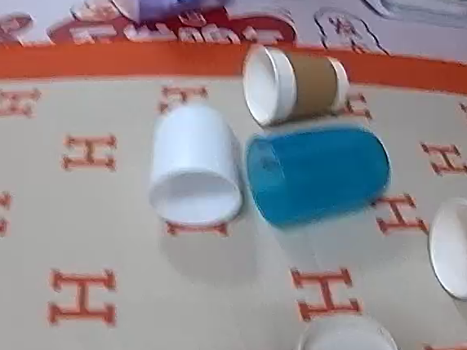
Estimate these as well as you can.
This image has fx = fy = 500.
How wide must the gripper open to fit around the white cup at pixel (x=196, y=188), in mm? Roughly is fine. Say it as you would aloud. sixty-one millimetres
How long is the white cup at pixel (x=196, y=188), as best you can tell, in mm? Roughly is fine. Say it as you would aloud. ninety-six millimetres
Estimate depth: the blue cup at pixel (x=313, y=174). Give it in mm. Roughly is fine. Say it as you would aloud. three hundred fifty-two millimetres
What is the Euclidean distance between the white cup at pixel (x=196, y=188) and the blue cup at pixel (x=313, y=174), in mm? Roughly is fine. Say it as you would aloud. eighty-six millimetres
